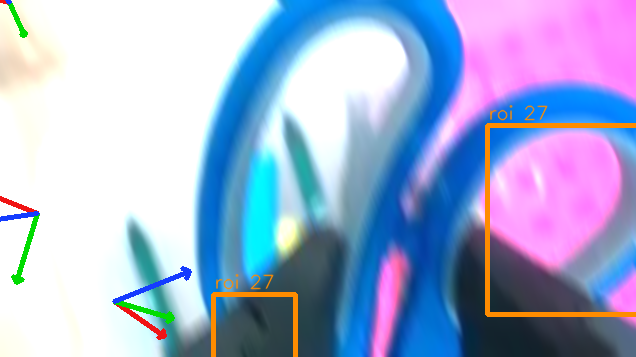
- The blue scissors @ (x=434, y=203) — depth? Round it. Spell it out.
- Ten centimetres
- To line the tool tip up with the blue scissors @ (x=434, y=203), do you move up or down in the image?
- Up
